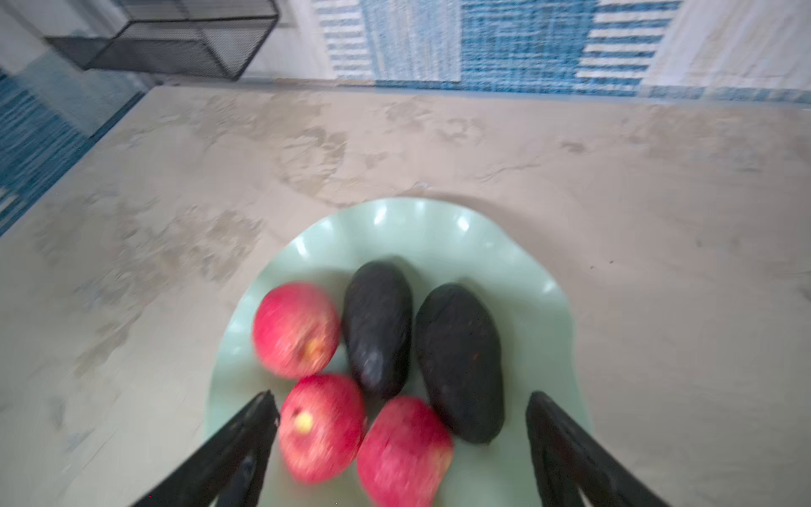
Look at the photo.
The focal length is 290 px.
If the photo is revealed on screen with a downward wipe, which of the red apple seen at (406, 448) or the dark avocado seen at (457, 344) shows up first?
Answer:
the dark avocado
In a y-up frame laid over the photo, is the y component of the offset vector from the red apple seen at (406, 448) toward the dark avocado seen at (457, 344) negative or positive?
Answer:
positive
